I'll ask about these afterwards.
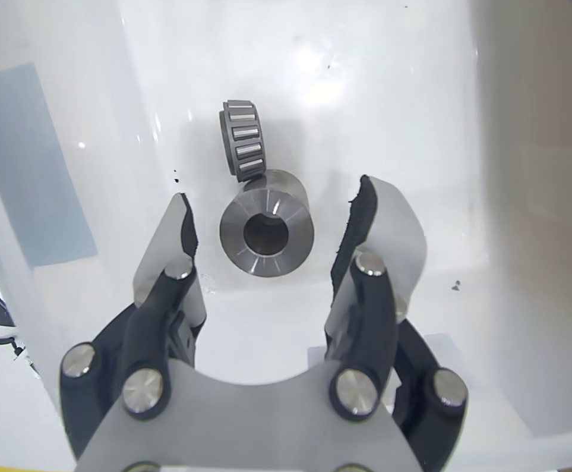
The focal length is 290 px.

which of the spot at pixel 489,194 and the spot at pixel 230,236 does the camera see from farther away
spot at pixel 489,194
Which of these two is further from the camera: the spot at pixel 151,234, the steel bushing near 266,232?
spot at pixel 151,234
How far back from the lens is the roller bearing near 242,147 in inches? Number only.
4.4
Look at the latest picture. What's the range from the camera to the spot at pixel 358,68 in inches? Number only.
5.1
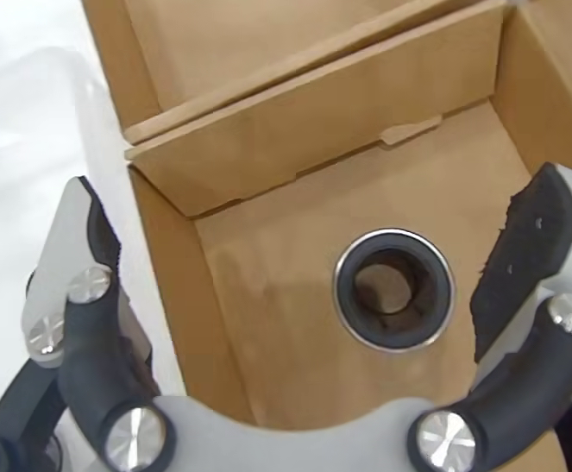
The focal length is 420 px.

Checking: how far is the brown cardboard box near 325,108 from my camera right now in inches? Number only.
8.0
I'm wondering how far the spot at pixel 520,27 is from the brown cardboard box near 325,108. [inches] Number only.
4.0
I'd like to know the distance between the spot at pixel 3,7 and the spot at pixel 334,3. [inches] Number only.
10.9
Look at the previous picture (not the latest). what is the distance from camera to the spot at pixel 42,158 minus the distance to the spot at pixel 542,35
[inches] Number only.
2.4
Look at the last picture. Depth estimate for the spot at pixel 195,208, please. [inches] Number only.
9.9
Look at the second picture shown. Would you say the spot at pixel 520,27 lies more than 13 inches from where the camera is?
No.
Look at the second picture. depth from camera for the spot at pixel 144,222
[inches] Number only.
8.0
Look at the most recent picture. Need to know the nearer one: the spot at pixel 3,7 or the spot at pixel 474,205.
spot at pixel 474,205
